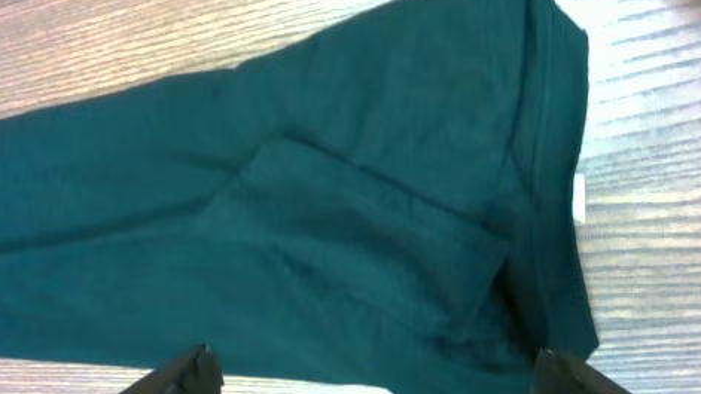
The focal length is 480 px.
1. please estimate depth for pixel <661, 359>
Reply in plain English.
Roughly 26.4 cm from the viewpoint.
2. please estimate depth for pixel <277, 314>
Reply in plain English.
Roughly 33.5 cm from the viewpoint.
3. please estimate depth for pixel <606, 161>
Reply in plain English.
Roughly 26.4 cm from the viewpoint.
4. please estimate depth for pixel <542, 125>
Reply in plain English.
Roughly 26.9 cm from the viewpoint.
